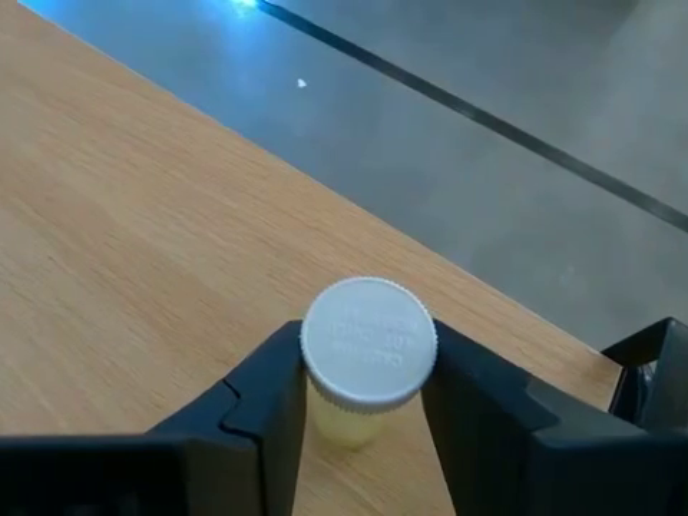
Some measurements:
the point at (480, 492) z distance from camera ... 7.4 cm
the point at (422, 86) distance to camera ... 159.1 cm
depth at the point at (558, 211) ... 139.2 cm
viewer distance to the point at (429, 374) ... 8.7 cm
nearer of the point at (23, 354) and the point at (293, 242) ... The point at (23, 354)
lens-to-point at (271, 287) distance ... 15.9 cm
